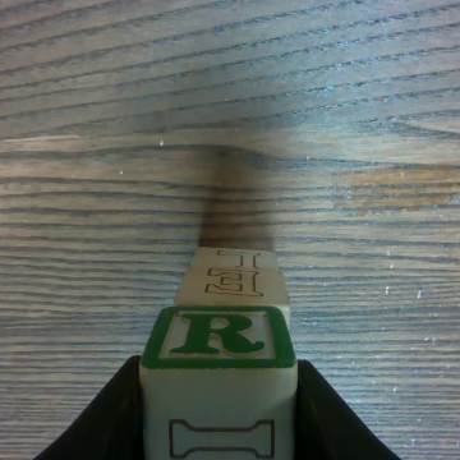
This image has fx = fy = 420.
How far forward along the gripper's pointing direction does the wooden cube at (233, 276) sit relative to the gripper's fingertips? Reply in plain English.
Still 36 mm.

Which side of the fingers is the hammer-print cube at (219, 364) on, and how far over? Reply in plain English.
Roughly 2 mm to the left.

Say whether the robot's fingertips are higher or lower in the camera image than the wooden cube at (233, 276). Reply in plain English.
In the camera image, the robot's fingertips appear lower than the wooden cube at (233, 276).

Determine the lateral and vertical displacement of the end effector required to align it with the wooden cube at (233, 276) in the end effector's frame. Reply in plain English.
About 0 mm to the right and 6 mm up.

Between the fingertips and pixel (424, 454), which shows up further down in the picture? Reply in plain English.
Pixel (424, 454) is further down in the picture.

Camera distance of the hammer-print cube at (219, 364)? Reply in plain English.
Somewhere near 80 mm.

